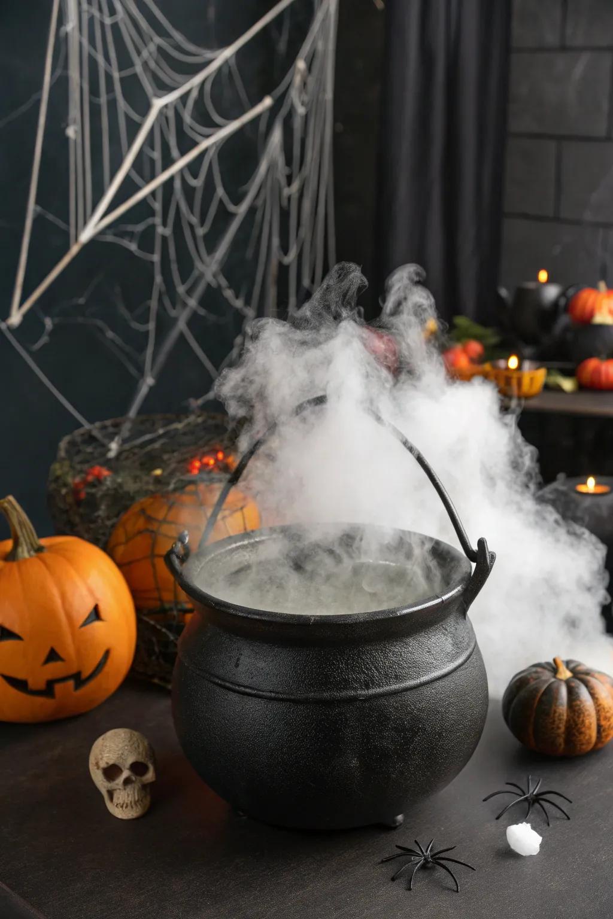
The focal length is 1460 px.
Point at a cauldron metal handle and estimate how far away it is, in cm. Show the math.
Position in the image: (472, 554)
Edges: (224, 485), (486, 543)
Span in pixels = √((486 − 224)² + (543 − 485)²) = 268 px
Actual span ≈ 20.1 cm
Depth = focal length × actual span / span in pixels = 1460 × 20.1 / 268 = 109.5 cm
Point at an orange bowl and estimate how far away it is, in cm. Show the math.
Position in the image: (516, 380)
Edges: (483, 375), (544, 383)
Span in pixels = √((544 − 483)² + (383 − 375)²) = 62 px
Actual span ≈ 9.1 cm
Depth = focal length × actual span / span in pixels = 1460 × 9.1 / 62 = 214.3 cm
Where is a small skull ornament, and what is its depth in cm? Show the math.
Position in the image: (123, 771)
Edges: (117, 728), (130, 819)
Span in pixels = √((130 − 117)² + (819 − 728)²) = 92 px
Actual span ≈ 7.2 cm
Depth = focal length × actual span / span in pixels = 1460 × 7.2 / 92 = 114.3 cm
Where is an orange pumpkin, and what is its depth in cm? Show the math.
Position in the image: (164, 530)
Edges: (123, 574), (235, 490)
Span in pixels = √((235 − 123)² + (574 − 490)²) = 140 px
Actual span ≈ 13.1 cm
Depth = focal length × actual span / span in pixels = 1460 × 13.1 / 140 = 136.6 cm
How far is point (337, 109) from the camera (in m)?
2.646
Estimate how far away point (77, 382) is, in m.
2.140
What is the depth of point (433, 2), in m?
2.314
